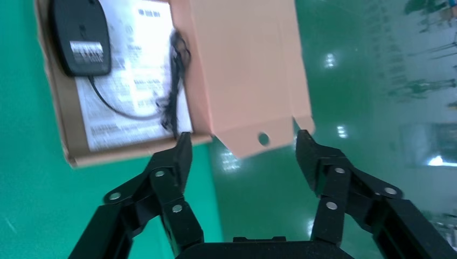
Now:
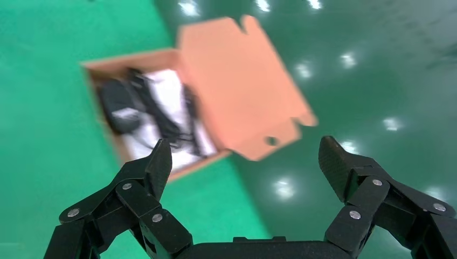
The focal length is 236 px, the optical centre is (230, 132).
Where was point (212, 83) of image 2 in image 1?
[216, 44]
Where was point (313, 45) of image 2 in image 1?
[337, 39]
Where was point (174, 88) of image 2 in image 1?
[162, 30]
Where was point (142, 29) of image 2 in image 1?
out of view
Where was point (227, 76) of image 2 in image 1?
[237, 40]
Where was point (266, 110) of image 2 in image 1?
[268, 100]
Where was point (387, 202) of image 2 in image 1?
on the gripper
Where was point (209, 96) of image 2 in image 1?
[207, 59]
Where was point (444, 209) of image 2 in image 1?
on the gripper
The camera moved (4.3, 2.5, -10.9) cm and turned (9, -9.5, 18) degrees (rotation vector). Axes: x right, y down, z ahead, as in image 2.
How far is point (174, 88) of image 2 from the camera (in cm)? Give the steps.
Same point in image 1: (162, 30)
Lens distortion: small
With the camera's turn undone = (162, 30) rotated by (-9, 9.5, -18) degrees = (184, 92)
Disparity in x = 184 - 174 = 10 px
Pixels from centre = 184 - 230 = -46 px
Depth = (focal length · move right - pixels from centre · move ahead) / disparity = (236 · 4.3 - (-46) · (-10.9)) / 10 = (1014.8 - 501.4) / 10 = 513.4 / 10 = 51.3 cm
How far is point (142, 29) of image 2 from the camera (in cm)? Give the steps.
Same point in image 1: out of view, so can't triangulate
Depth ≈ 56.1 cm
